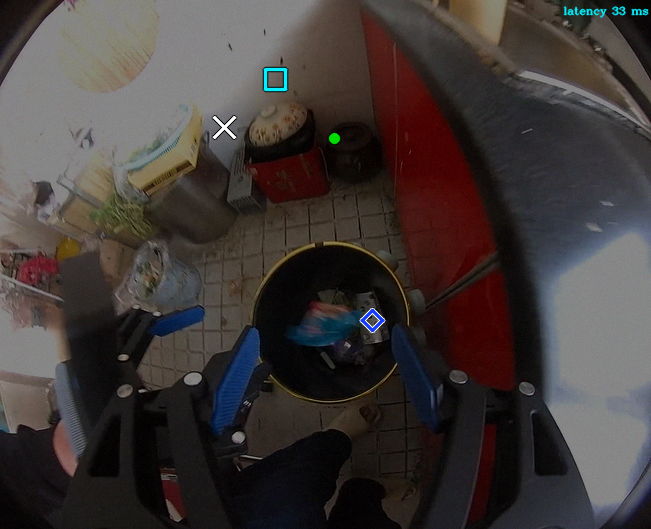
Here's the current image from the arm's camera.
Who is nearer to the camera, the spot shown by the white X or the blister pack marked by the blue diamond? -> Between the spot shown by the white X and the blister pack marked by the blue diamond, the one more in the foreground is the blister pack marked by the blue diamond.
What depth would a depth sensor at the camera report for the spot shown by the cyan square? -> The depth of the spot shown by the cyan square is 69.6 cm.
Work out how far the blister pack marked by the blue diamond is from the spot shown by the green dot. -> As the crow flies, the blister pack marked by the blue diamond to the spot shown by the green dot is 66.2 cm.
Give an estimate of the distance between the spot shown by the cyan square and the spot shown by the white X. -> Between the spot shown by the cyan square and the spot shown by the white X, the distance is 32.3 cm.
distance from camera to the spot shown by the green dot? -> Looking through the camera, the spot shown by the green dot is about 83.6 cm away.
